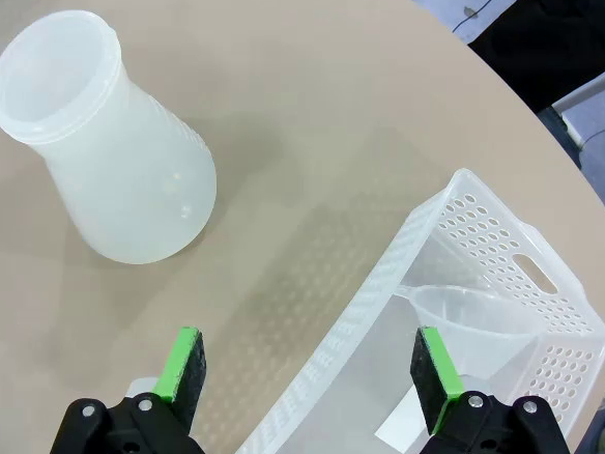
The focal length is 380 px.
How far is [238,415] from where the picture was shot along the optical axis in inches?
9.60

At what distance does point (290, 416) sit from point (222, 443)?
0.310 feet

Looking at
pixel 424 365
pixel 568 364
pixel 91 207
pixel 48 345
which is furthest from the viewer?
pixel 568 364

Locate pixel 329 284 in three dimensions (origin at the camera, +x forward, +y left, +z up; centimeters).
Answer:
(26.9, -2.0, -4.2)

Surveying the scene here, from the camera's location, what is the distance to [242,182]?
0.267 metres

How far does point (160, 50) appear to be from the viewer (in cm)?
26.8

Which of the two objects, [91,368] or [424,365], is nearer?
[424,365]

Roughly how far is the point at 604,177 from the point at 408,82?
1867 mm

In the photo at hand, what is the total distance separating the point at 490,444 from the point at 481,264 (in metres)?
0.229

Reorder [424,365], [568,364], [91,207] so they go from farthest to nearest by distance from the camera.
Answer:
[568,364] → [91,207] → [424,365]

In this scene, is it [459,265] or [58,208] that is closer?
[58,208]

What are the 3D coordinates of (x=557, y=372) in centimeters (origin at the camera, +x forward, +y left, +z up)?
(26.2, -22.9, -13.0)

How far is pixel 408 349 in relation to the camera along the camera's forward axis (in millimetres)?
275

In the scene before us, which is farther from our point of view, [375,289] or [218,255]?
[218,255]

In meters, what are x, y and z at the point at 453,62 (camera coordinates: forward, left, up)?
(0.320, -0.147, 0.160)

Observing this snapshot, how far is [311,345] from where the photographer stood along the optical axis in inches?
10.28

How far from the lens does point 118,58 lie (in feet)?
0.317

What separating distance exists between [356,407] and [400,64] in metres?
0.291

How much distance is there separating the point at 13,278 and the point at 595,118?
2198 millimetres

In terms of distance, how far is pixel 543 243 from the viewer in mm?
223

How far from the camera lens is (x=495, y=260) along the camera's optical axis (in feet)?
0.884

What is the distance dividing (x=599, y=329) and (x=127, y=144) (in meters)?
0.356

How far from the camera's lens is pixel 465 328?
0.287 metres
